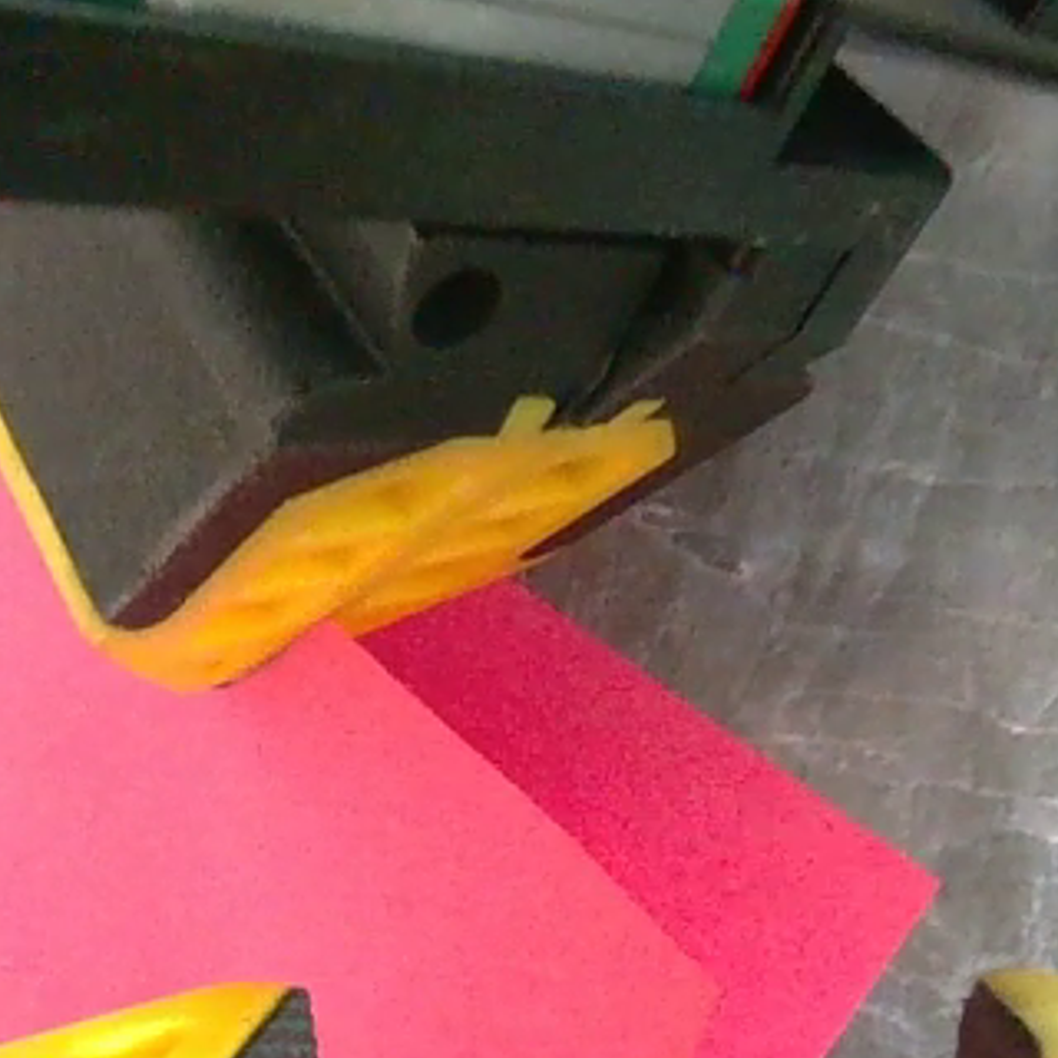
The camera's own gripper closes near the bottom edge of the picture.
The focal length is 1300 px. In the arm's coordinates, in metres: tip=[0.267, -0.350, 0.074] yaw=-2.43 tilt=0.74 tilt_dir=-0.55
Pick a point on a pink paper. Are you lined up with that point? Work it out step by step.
Pink paper: at (752, 871)
Where the gripper would land if it went straight down: (753, 986)
Error right in the image ~ 0.000 m
Error up in the image ~ 0.013 m
Image right, in the arm's axes = (cos(yaw), sin(yaw)) = (cos(-2.43), sin(-2.43)) = (-0.757, -0.653)
Image up, in the arm's axes = (-sin(yaw), cos(yaw)) = (0.653, -0.757)
Move = error right * image right + error up * image up = 0.000 * (-0.757, -0.653) + 0.013 * (0.653, -0.757) = (0.008, -0.010) m
Target = tip + move = (0.267, -0.350) + (0.008, -0.010) = (0.275, -0.360) m
Distance to move = sqrt(0.008**2 + (-0.010)**2) = 0.013 m
Lined up (within 0.02 m)? 0.013 < 0.02, so yes
